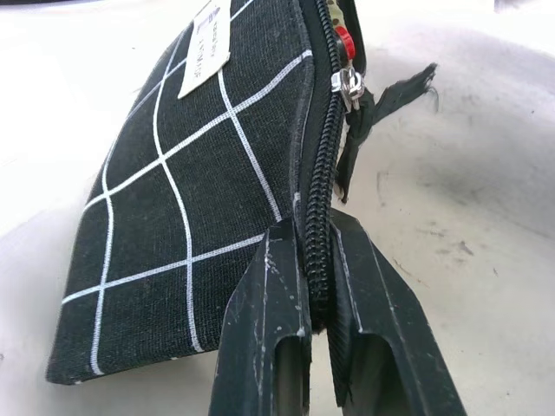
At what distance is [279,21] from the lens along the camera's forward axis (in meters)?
0.11

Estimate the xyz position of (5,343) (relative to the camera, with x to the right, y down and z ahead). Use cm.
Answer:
(-10.4, 5.1, 12.8)

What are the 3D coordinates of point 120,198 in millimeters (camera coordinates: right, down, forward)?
(-69, -5, 150)

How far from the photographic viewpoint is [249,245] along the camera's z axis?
10.7 centimetres

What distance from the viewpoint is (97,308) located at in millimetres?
130

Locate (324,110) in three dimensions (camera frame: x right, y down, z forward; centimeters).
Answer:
(1.2, -2.5, 8.6)

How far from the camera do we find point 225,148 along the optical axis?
120 millimetres

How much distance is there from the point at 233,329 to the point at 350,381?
1.00 inches

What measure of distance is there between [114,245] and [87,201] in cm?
5.2

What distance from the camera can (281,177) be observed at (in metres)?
0.10

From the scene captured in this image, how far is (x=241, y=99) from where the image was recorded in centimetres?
11.8

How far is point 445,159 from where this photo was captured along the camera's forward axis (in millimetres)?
199

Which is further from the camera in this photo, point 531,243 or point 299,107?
point 531,243

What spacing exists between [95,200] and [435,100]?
211 mm

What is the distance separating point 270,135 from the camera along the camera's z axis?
10.8 cm

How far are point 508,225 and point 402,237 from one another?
0.06m

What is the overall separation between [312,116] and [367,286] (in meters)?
0.05

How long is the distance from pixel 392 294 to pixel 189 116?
0.10 m

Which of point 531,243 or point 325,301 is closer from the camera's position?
point 325,301

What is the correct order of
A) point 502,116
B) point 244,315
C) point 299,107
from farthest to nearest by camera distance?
point 502,116 → point 299,107 → point 244,315

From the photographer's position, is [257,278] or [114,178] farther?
[114,178]

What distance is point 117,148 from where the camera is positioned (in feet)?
0.56

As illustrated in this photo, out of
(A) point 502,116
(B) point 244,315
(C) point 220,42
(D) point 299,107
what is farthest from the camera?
(A) point 502,116
